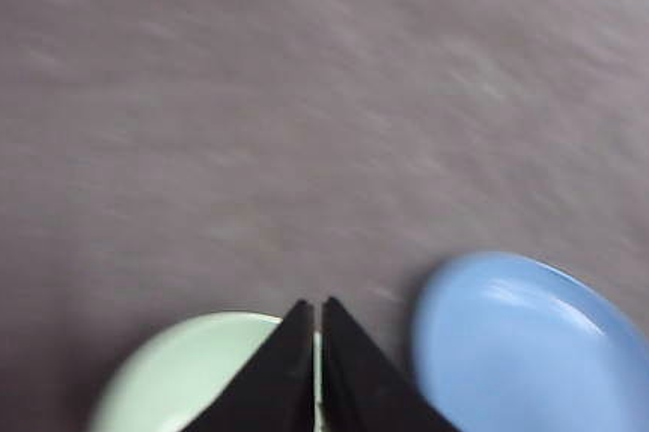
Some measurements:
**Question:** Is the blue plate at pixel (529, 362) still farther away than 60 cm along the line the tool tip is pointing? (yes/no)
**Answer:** no

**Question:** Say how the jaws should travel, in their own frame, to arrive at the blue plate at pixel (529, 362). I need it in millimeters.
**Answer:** Go 138 mm right, 215 mm down and 272 mm forward.

